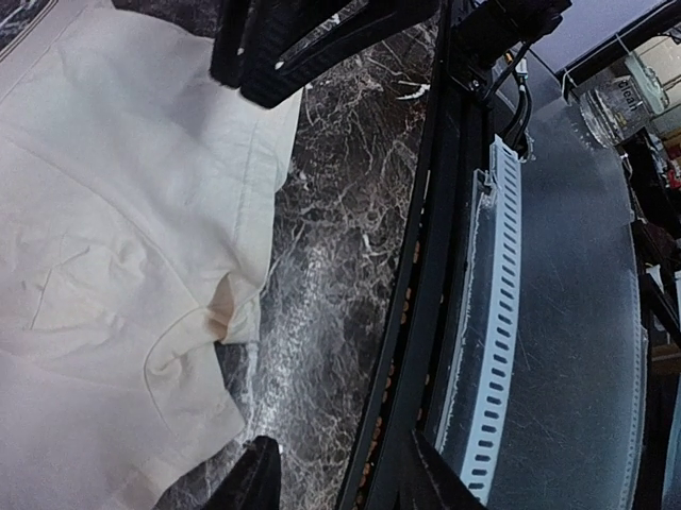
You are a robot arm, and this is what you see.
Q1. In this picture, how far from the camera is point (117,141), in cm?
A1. Approx. 17.1 cm.

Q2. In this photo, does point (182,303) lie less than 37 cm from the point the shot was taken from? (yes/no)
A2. Yes.

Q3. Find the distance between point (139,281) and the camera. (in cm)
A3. Approx. 15.7 cm.

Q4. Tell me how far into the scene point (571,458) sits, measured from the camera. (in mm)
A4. Approx. 270 mm.

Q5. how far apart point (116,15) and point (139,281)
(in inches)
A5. Approx. 7.6 in.

